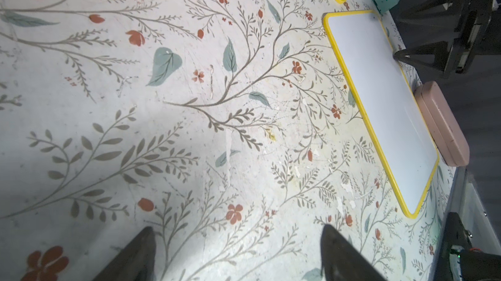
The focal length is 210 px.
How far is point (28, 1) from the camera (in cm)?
11.6
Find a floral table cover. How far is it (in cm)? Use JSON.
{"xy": [147, 97], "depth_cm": 13.9}
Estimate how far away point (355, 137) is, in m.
0.267
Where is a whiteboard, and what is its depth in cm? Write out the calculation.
Position in the image: (377, 82)
Edges: (346, 12), (426, 194)
Size in pixels = sqrt((426 - 346)**2 + (194 - 12)**2) = 199 px
Physical size ~ 30.7 cm
Depth = focal length * physical size / size in pixels = 210 * 30.7 / 199 = 32.4 cm
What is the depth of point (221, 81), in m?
0.174
